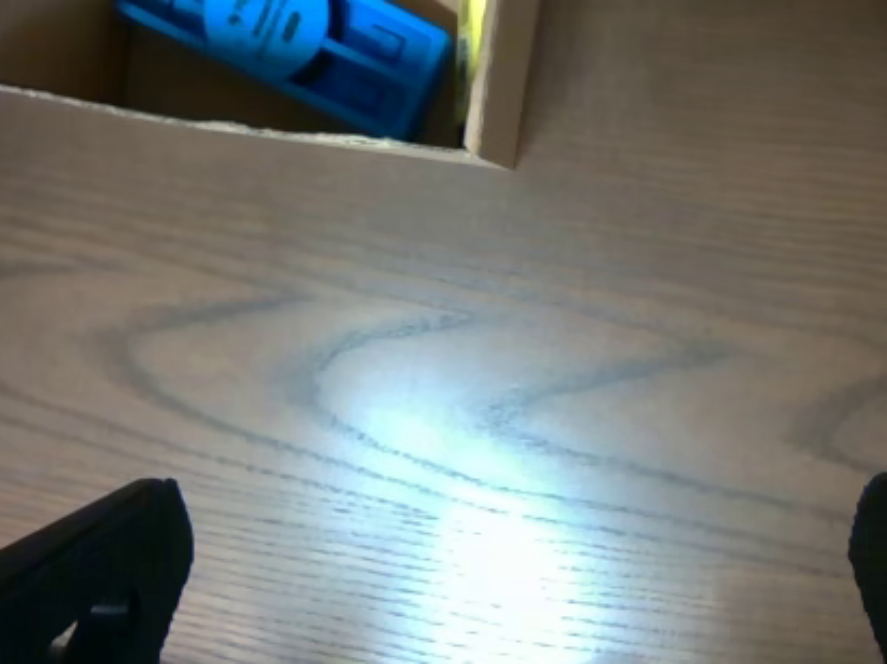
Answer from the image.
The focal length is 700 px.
Query: fingers -> the blue case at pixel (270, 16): lateral, vertical, depth? Answer in a sentence.
Result: The blue case is 4 inches to the left, 2 inches up and 9 inches forward.
Query: From the wrist cam's point of view, where is the cardboard box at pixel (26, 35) relative to the gripper's aim, horizontally and vertically? Answer in a sentence.
Result: The offset is 7 inches to the left and 2 inches up.
Query: Along the approach vector, what's the offset from the TCP to the cardboard box? Answer in a sentence.
Result: The cardboard box is 8 inches ahead.
